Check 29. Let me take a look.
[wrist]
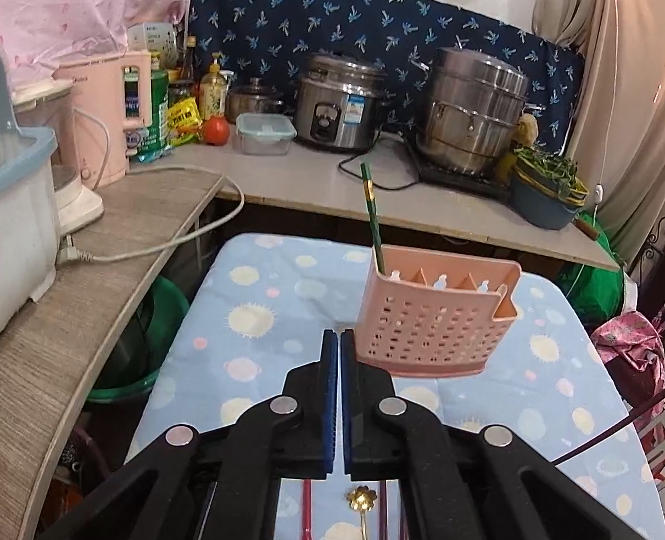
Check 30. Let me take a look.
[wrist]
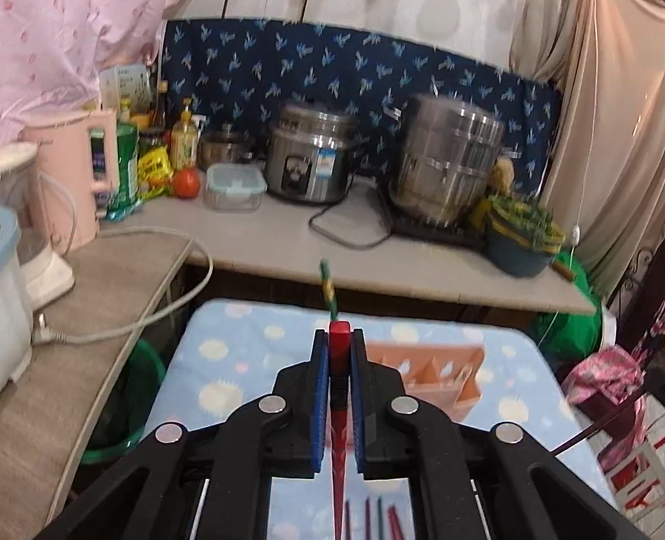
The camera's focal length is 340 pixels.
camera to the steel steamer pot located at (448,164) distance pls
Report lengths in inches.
29.5 inches

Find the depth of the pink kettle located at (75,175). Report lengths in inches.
17.6 inches

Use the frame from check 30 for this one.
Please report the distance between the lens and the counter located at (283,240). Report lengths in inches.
28.9 inches

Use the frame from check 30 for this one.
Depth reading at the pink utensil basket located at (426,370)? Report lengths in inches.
15.4 inches

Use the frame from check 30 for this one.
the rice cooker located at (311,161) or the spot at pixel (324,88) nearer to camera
the rice cooker located at (311,161)

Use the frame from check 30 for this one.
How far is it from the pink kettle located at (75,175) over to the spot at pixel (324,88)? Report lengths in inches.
31.5 inches

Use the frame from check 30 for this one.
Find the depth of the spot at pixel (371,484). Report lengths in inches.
13.8 inches

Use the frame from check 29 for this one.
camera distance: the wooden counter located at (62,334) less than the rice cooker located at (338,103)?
yes

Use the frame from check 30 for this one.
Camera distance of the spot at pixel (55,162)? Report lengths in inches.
15.6 inches

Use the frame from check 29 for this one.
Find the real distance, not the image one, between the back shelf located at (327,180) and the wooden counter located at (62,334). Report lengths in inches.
23.9 inches

